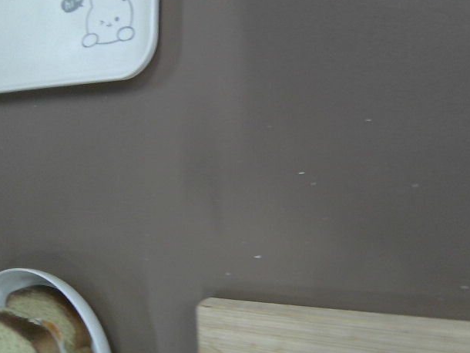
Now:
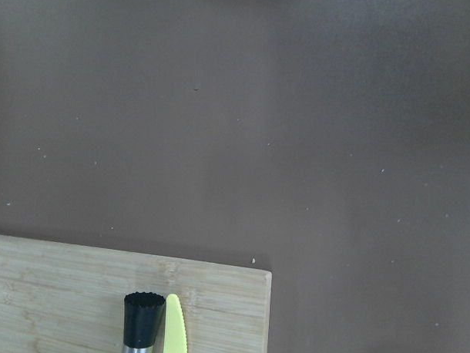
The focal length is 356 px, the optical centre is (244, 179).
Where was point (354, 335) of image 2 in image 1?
out of view
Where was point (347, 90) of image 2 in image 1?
out of view
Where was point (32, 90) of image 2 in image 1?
[274, 87]
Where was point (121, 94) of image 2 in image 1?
[449, 71]
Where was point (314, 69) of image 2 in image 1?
out of view
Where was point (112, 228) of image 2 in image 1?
[462, 287]
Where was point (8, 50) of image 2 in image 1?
[222, 36]
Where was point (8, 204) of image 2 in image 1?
[257, 256]
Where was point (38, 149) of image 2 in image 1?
[297, 172]
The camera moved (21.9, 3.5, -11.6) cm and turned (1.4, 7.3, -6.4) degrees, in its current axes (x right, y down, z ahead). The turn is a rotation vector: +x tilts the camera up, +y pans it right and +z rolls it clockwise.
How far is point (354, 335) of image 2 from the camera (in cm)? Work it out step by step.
In image 1: out of view, so can't triangulate
Depth by eye ≈ 27.4 cm
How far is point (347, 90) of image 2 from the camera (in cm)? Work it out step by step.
In image 1: out of view, so can't triangulate
Depth by eye ≈ 28.4 cm
